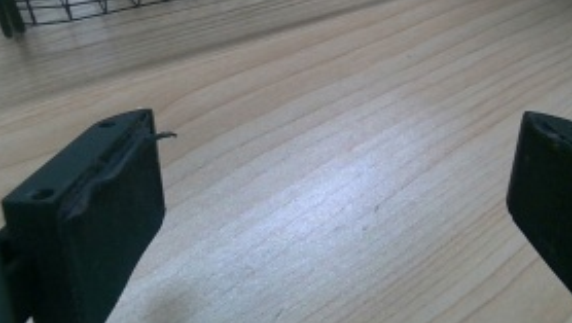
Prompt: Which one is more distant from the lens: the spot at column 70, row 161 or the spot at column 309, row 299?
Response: That would be the spot at column 309, row 299.

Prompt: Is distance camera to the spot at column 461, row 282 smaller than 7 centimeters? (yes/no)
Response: No.

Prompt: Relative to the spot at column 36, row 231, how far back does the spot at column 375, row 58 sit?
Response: Close to 13.3 centimeters.

